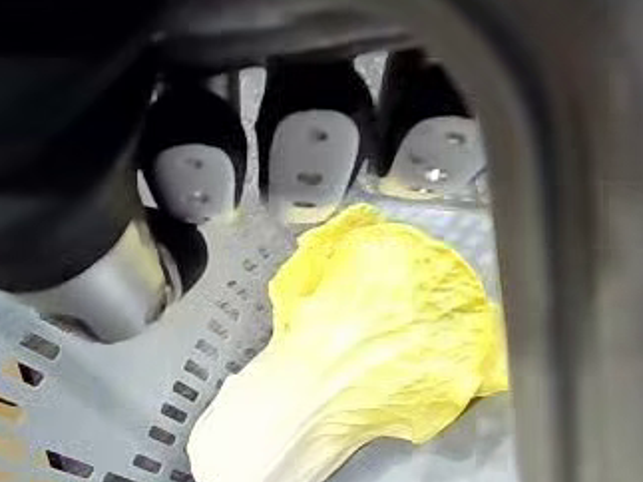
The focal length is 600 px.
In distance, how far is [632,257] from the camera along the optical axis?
64 millimetres

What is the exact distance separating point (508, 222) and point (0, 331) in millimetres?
214

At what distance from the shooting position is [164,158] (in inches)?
3.47

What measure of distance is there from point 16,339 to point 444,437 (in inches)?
7.75

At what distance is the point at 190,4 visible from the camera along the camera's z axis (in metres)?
0.062

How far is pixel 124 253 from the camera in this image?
0.266 feet

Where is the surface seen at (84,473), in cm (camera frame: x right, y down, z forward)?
(-11.0, 10.9, 26.5)

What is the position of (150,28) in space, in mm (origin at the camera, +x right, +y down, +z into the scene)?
(-18, -22, 61)

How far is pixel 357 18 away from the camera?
0.066 m

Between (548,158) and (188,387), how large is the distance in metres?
0.269

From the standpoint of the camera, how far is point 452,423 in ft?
0.959

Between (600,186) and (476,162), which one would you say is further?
(476,162)

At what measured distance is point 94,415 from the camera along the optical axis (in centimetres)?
26.4

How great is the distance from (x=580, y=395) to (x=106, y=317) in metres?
0.064

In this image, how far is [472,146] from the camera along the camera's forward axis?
0.097 metres

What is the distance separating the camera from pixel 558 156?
0.202ft

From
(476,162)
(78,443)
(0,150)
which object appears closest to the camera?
(0,150)

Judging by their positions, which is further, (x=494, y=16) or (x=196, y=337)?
(x=196, y=337)

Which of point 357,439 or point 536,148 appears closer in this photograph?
point 536,148

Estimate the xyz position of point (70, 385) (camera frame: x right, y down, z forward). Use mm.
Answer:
(-111, 64, 251)

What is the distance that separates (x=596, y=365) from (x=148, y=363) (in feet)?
0.804

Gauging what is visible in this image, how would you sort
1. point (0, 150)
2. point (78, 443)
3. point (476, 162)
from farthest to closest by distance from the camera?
1. point (78, 443)
2. point (476, 162)
3. point (0, 150)

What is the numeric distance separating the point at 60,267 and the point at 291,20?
0.135 ft
